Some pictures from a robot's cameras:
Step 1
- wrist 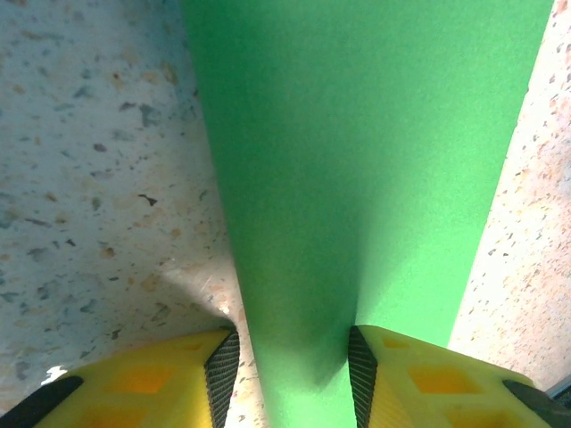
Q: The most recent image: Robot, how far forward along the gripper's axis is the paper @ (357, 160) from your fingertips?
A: ~1.0 cm.
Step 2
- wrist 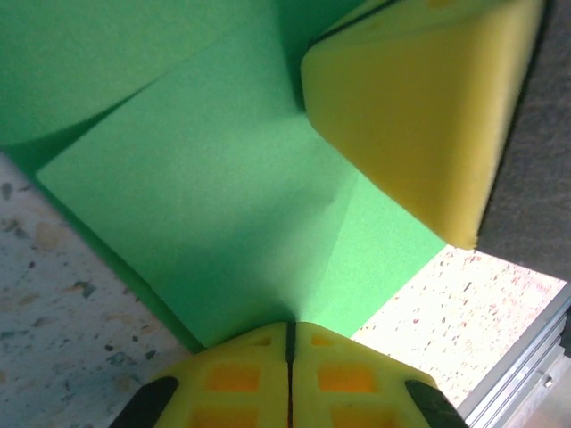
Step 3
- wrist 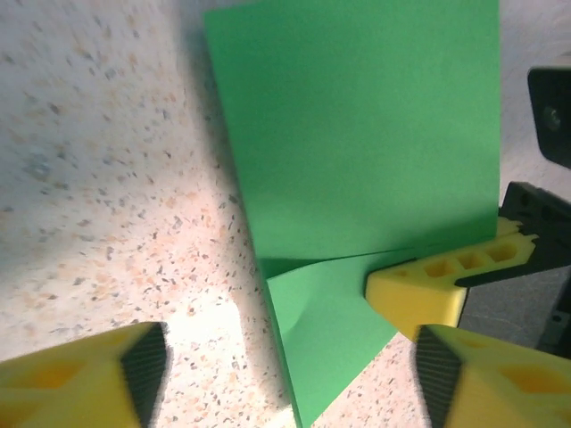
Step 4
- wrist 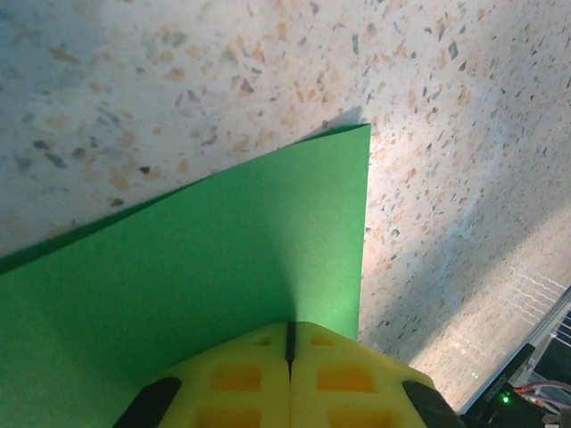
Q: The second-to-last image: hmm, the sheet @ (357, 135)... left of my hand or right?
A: Right.
